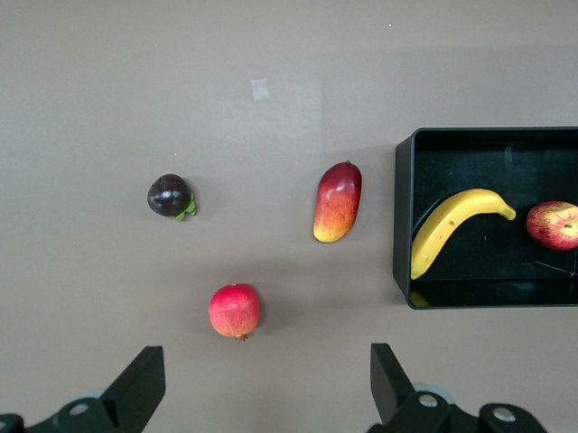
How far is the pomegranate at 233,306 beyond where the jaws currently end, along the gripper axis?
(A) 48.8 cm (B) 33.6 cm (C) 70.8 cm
B
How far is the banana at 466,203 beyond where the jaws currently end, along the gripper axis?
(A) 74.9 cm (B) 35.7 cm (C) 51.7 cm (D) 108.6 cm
B
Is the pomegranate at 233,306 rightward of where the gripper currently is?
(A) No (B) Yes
A
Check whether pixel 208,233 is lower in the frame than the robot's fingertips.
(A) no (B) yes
A
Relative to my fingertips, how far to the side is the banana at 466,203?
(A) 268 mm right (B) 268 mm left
A
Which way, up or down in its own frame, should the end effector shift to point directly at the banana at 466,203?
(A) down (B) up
B
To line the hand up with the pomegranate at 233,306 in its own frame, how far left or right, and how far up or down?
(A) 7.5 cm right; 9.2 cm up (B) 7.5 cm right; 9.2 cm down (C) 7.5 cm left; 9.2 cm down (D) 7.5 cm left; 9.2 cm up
C
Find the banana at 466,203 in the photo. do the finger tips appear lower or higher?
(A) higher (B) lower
B
